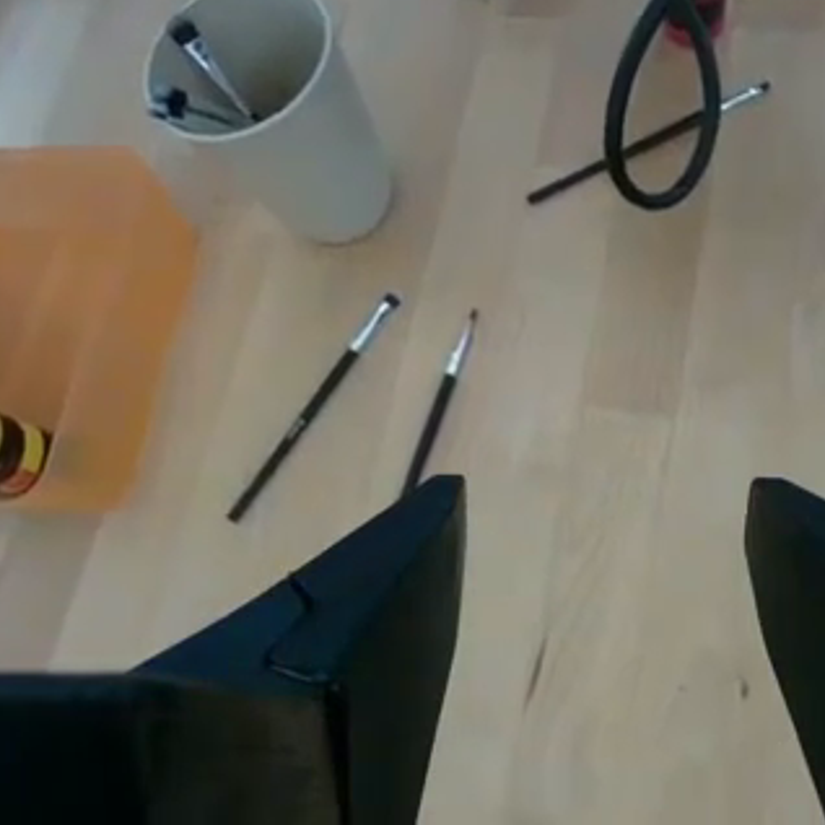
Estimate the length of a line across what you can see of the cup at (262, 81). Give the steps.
Real size: about 13.2 cm
Edges: (186, 5), (387, 207)
Size in the image = sqrt((387 - 186)^2 + (207 - 5)^2) = 285 px
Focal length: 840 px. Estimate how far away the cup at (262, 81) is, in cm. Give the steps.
Depth = focal length * real size / size in the image = 840 * 13.2 / 285 = 38.9 cm
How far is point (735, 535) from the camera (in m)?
0.370
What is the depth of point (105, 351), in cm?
40.3
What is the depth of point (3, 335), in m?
0.483
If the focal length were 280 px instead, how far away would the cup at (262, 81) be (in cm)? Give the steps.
Depth = focal length * real size / size in the image = 280 * 13.2 / 285 = 13.0 cm
